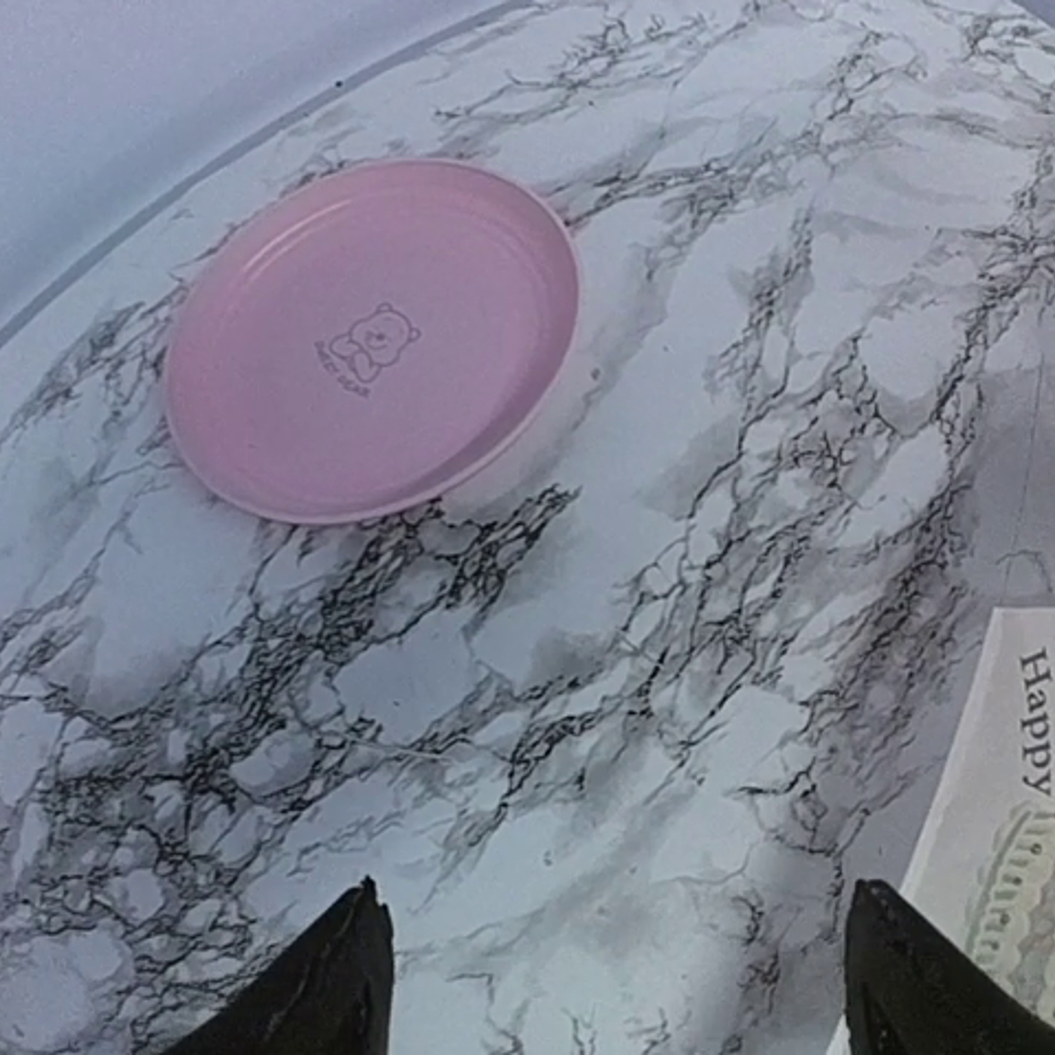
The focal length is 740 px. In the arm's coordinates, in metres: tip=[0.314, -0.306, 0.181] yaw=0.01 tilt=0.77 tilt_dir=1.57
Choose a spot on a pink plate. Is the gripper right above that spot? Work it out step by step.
Pink plate: at (368, 341)
Where the gripper would land: (619, 847)
Offset right in the picture ≈ -0.112 m
Offset up in the picture ≈ 0.216 m
Picture right, in the arm's axes = (cos(yaw), sin(yaw)) = (cos(0.01), sin(0.01)) = (1.000, 0.010)
Picture up, in the arm's axes = (-sin(yaw), cos(yaw)) = (-0.010, 1.000)
Move = offset right × picture right + offset up × picture up = -0.112 × (1.000, 0.010) + 0.216 × (-0.010, 1.000) = (-0.114, 0.215) m
New position = tip + move = (0.314, -0.306) + (-0.114, 0.215) = (0.200, -0.091) m
Distance to move = √((-0.114)² + 0.215²) = 0.243 m
Lined up (within 0.02 m)? 0.243 ≥ 0.02, so no
